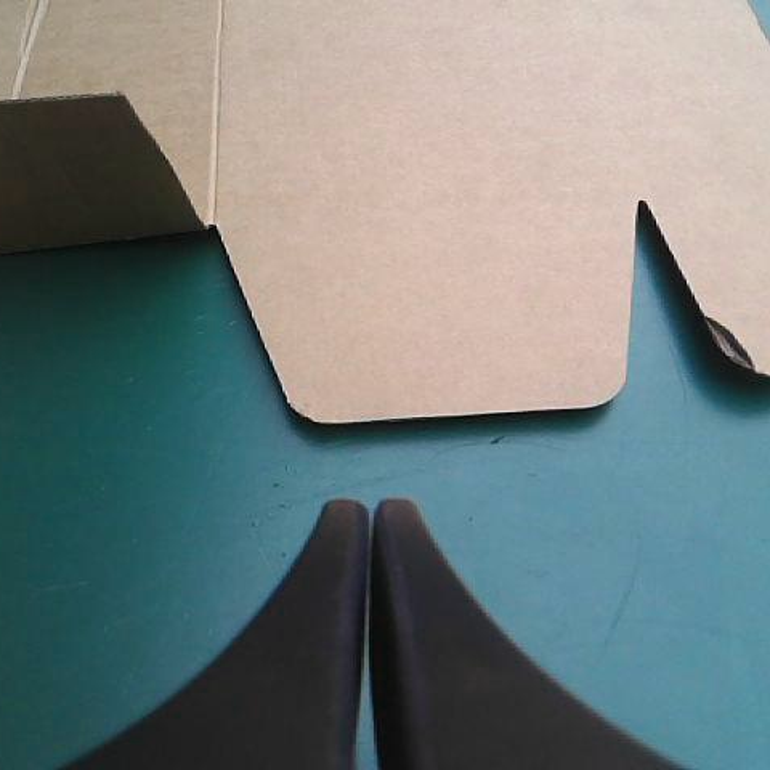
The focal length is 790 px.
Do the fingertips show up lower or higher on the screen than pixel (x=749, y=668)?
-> higher
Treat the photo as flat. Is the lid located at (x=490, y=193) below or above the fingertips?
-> above
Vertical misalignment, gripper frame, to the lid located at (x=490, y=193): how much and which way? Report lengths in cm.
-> up 1.4 cm
